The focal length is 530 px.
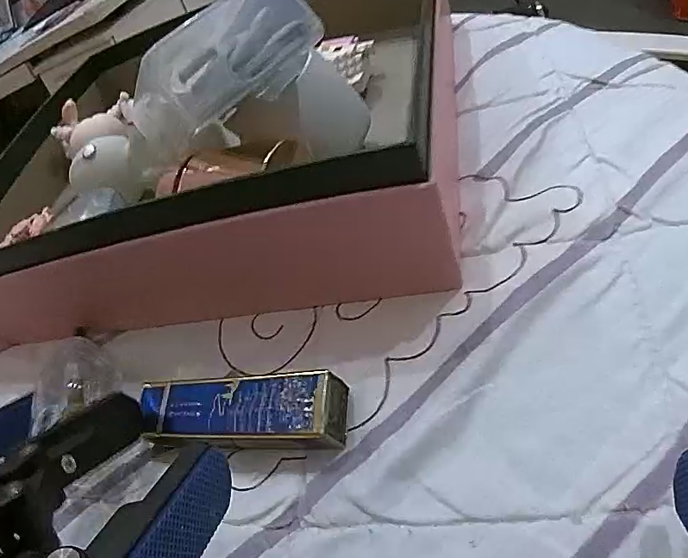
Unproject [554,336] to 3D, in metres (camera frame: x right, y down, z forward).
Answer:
(0.062, 0.017, 0.149)

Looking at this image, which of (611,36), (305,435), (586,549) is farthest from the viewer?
(611,36)

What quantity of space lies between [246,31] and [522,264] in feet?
0.398

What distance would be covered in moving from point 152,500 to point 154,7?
125.2 cm

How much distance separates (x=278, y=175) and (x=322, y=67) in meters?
0.087

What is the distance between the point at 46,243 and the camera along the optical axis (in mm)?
186

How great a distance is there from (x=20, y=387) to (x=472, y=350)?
0.701 feet

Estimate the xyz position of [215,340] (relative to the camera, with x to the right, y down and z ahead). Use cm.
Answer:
(-5.0, 2.3, 19.9)

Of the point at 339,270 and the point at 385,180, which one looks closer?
the point at 385,180

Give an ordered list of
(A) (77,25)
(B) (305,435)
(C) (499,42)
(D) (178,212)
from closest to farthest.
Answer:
(B) (305,435) < (D) (178,212) < (C) (499,42) < (A) (77,25)

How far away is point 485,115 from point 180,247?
148 millimetres

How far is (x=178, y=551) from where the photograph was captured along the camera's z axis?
0.286ft

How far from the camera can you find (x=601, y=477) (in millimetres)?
117

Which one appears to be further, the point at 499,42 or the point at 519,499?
the point at 499,42

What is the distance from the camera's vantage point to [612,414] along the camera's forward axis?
0.417 feet

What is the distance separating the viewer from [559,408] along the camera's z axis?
0.441 feet

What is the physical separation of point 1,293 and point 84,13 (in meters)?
0.992

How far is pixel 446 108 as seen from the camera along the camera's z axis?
0.196 m

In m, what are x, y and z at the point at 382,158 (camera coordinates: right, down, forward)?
(0.010, -0.033, 0.144)

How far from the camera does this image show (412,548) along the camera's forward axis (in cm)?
12.4

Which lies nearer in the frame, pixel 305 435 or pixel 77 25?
pixel 305 435

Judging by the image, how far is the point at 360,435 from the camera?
15.2 centimetres

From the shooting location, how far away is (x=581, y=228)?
172 millimetres
